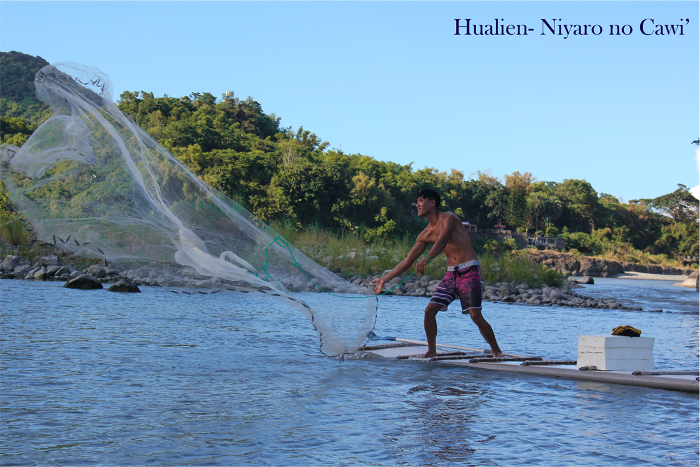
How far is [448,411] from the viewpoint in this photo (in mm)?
5113

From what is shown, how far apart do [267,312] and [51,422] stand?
28.6ft

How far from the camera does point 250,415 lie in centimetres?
483

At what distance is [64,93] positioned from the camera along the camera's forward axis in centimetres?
581

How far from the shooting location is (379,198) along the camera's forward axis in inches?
2025

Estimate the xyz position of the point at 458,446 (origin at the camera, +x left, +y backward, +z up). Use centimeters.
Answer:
(-79, -417, -155)

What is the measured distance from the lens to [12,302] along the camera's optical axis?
38.2ft

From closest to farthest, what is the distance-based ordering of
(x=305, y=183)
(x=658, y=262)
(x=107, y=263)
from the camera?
(x=107, y=263) < (x=305, y=183) < (x=658, y=262)

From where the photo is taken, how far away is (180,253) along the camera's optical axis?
561 cm

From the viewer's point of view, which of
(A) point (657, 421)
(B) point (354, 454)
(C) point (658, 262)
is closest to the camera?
(B) point (354, 454)

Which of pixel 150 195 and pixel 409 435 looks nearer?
pixel 409 435

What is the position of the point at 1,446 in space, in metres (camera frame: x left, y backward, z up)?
(2.32, -3.82, -1.42)

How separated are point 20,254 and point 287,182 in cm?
2518

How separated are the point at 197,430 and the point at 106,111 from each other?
3435 mm

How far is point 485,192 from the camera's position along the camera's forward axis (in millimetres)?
73188

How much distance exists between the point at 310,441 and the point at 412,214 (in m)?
53.6

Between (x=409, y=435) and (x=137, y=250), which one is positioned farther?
(x=137, y=250)

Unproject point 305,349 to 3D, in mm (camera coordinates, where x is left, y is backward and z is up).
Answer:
(656, -8398, -1689)

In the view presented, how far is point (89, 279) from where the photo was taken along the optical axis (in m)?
15.3

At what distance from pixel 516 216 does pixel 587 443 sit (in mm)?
70734

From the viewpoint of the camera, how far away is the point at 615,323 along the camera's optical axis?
15.2 metres

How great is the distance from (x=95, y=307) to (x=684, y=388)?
10.3 metres

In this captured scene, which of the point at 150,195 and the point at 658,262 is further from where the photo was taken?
the point at 658,262
